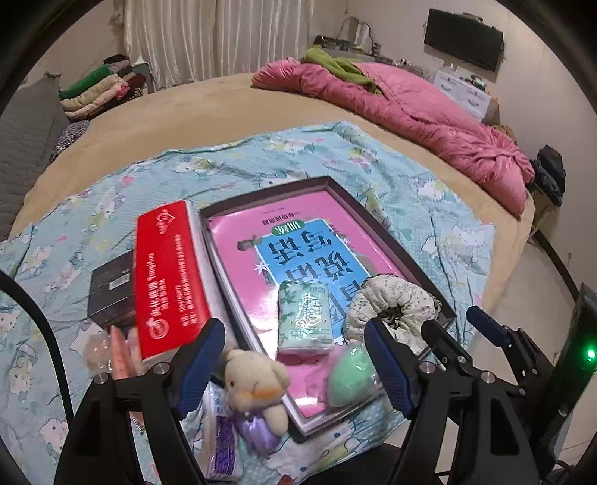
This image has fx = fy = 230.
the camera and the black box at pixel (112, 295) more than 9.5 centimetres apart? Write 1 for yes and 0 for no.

1

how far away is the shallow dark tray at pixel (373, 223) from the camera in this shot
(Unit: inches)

Roughly 12.7 inches

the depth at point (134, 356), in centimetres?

Roughly 17.4 centimetres

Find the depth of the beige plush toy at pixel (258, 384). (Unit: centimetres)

Roughly 14.7 centimetres

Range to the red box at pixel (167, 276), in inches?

Roughly 7.0 inches

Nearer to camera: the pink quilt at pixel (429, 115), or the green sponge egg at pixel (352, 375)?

The green sponge egg

